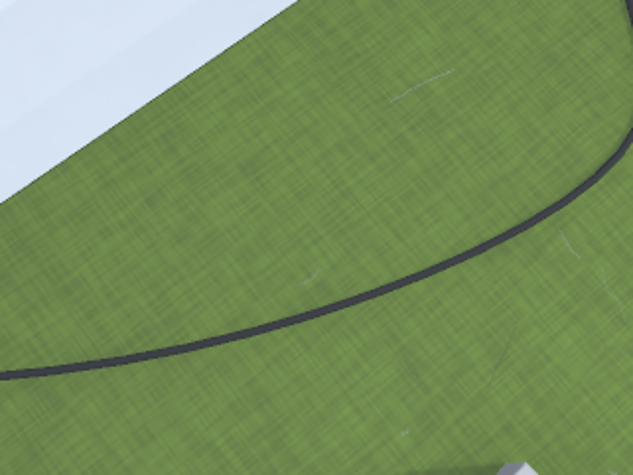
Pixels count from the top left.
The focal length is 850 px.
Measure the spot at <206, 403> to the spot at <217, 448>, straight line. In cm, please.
2.1 cm.
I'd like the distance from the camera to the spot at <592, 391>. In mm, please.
392 mm.
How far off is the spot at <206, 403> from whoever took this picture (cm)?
40.1 cm.
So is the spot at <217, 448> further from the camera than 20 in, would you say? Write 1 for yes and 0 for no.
0
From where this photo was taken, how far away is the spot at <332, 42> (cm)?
44.8 cm.
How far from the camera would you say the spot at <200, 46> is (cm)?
117.3 cm.
